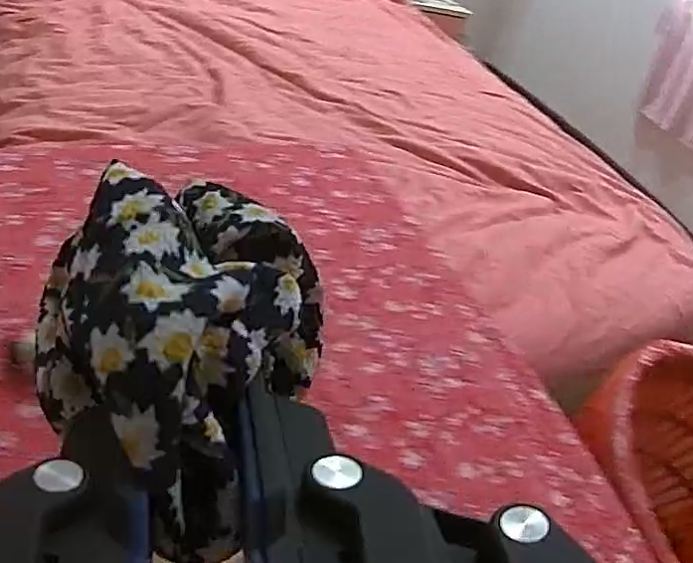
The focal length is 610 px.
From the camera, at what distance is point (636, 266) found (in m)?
1.117

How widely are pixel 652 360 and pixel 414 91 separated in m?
1.117

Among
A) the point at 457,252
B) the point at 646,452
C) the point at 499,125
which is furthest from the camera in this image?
the point at 499,125

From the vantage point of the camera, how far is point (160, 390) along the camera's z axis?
8.1 cm

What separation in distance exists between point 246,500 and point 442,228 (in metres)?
0.951

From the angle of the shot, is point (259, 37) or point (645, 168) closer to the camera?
point (259, 37)

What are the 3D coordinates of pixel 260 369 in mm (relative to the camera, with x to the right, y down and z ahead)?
(-14, 15, 100)

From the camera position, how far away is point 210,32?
1.388 metres

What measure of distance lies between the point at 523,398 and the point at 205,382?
1.110 ft

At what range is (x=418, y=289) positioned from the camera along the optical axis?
444 millimetres

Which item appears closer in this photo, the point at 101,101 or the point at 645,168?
the point at 101,101

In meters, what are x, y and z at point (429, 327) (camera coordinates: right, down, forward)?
(0.057, 0.032, 0.416)

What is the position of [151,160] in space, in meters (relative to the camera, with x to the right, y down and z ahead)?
(-0.153, -0.096, 0.462)

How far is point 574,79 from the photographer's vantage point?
2813mm

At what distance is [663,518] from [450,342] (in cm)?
39.1

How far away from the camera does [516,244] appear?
1028 mm

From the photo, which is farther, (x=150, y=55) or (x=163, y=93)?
(x=150, y=55)

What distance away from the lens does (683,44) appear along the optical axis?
222.5 centimetres

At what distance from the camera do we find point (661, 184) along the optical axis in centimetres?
252.0

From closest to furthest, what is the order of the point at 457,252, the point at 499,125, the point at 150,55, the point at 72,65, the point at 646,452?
the point at 646,452 → the point at 457,252 → the point at 72,65 → the point at 150,55 → the point at 499,125

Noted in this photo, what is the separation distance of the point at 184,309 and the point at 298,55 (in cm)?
147.2

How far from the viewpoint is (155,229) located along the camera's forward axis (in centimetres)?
10.1

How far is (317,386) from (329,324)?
52mm
